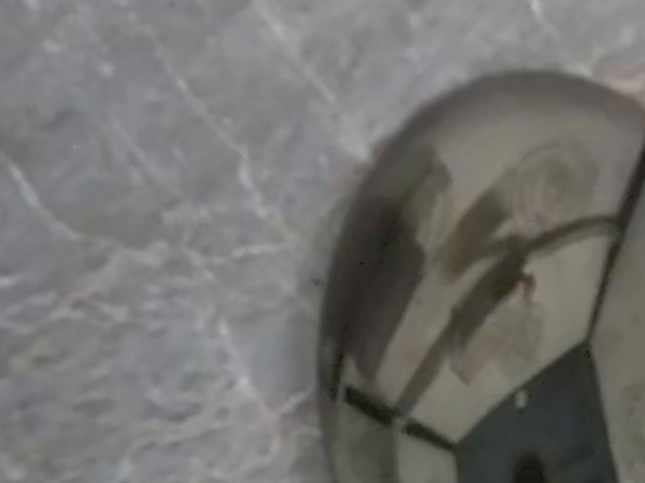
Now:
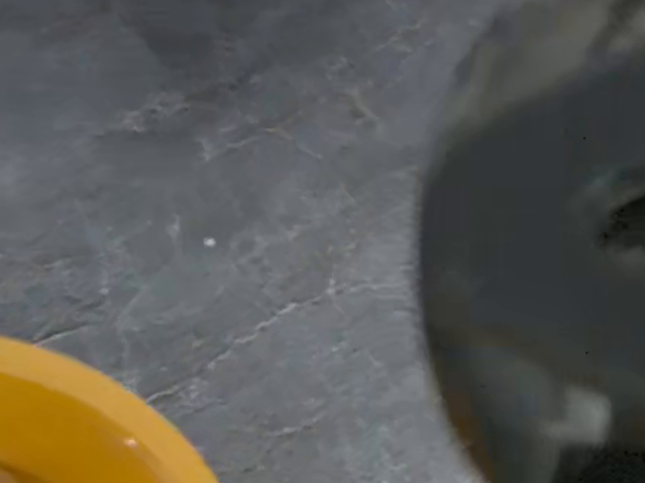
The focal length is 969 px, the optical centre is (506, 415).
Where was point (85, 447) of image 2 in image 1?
out of view
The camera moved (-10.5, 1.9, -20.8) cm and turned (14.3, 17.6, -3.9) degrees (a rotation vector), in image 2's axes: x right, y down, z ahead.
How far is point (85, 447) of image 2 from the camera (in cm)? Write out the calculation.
In image 1: out of view, so can't triangulate
Depth by eye ≈ 17.7 cm
